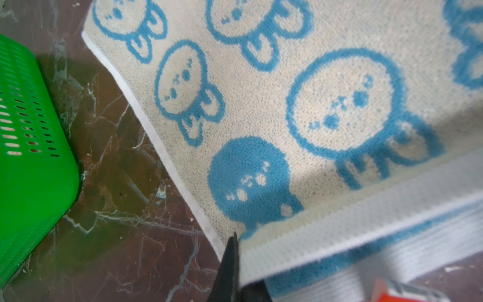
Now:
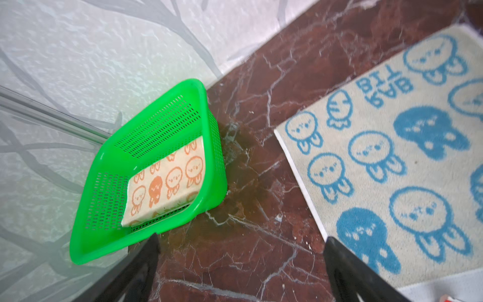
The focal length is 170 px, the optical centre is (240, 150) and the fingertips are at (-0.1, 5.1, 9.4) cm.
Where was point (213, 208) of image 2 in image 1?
[74, 208]
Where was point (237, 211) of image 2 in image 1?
[104, 202]
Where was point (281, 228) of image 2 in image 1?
[168, 209]
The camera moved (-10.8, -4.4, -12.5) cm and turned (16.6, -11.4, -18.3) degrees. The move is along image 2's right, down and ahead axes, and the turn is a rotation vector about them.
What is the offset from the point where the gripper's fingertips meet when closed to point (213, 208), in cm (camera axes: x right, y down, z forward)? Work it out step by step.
In image 1: (74, 208)
Lens distortion: small
Without the rotation = (74, 208) rotated by (-16.6, 11.4, 18.3) degrees = (103, 204)
Parallax in x = 103 - 213 = -110 px
Pixels from centre = 103 - 240 = -137 px
Depth = (focal length * move right - pixels from centre * move ahead) / parallax = (170 * (-10.8) - (-137) * (-12.5)) / (-110) = (-1836 - 1712.5) / (-110) = -3548.5 / (-110) = 32.3 cm
Right of the camera ~ -5.1 cm
Down from the camera ~ 10.4 cm
From the fingertips = (right, down, depth) - fingertips = (-5.1, 10.4, 32.3) - (-0.1, 5.1, 9.4) = (-5.0, 5.3, 22.9) cm
Between the fingers? no
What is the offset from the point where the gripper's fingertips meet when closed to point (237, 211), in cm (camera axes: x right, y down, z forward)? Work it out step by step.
In image 1: (104, 202)
Lens distortion: small
Without the rotation = (104, 202) rotated by (-16.6, 11.4, 18.3) degrees = (127, 209)
Parallax in x = 127 - 237 = -110 px
Pixels from centre = 127 - 240 = -113 px
Depth = (focal length * move right - pixels from centre * move ahead) / parallax = (170 * (-10.8) - (-113) * (-12.5)) / (-110) = (-1836 - 1412.5) / (-110) = -3248.5 / (-110) = 29.5 cm
Right of the camera ~ -0.5 cm
Down from the camera ~ 9.9 cm
From the fingertips = (right, down, depth) - fingertips = (-0.5, 9.9, 29.5) - (-0.1, 5.1, 9.4) = (-0.4, 4.8, 20.1) cm
Between the fingers? no
